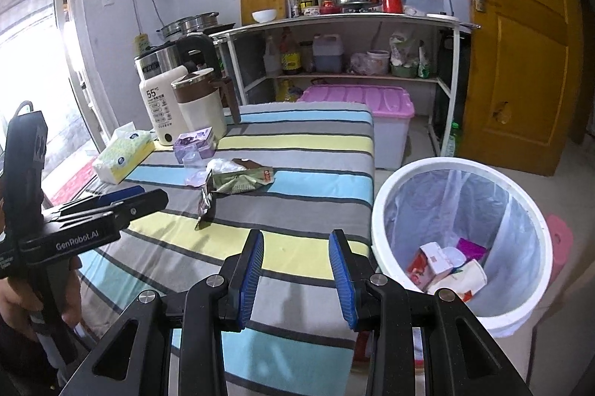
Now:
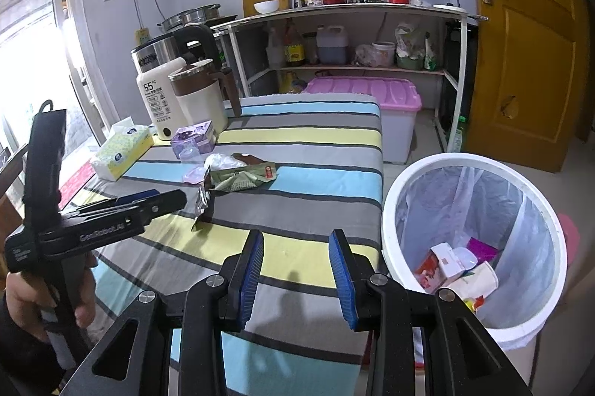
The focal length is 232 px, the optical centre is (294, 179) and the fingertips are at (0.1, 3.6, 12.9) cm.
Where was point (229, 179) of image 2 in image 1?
[230, 182]
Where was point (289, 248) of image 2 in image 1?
[286, 245]
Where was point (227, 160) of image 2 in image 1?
[228, 164]
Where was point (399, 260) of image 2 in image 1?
[388, 256]
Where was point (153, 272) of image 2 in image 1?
[158, 268]
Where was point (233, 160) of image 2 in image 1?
[234, 164]
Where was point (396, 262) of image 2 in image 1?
[385, 258]
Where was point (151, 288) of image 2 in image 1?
[155, 283]
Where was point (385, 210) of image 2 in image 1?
[375, 210]
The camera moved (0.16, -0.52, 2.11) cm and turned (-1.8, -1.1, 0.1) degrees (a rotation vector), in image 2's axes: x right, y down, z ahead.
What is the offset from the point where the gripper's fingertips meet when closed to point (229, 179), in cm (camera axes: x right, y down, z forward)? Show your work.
In image 1: (230, 182)
Lens distortion: small
Without the rotation = (230, 182) rotated by (1.8, 1.1, -0.1) degrees = (235, 175)
Shift in x = 235 - 229 = 6 px, too small to triangulate
Depth: about 27.0 cm
Right of the camera: about -7.8 cm
Down from the camera: about 0.0 cm
From the fingertips = (right, down, depth) - fingertips = (-7.8, 0.0, 27.0) - (0.1, 3.6, 12.9) = (-7.9, -3.6, 14.1) cm
If I closed now, would that point be between the fingertips? no
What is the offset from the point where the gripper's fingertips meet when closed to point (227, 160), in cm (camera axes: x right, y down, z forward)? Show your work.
In image 1: (228, 164)
Lens distortion: small
Without the rotation = (228, 164) rotated by (1.8, 1.1, -0.1) degrees = (233, 157)
Shift in x = 233 - 227 = 6 px, too small to triangulate
Depth: about 28.8 cm
Right of the camera: about -8.6 cm
Down from the camera: about -2.4 cm
From the fingertips = (right, down, depth) - fingertips = (-8.6, -2.4, 28.8) - (0.1, 3.6, 12.9) = (-8.7, -6.0, 15.9) cm
If I closed now, would that point be between the fingertips? no
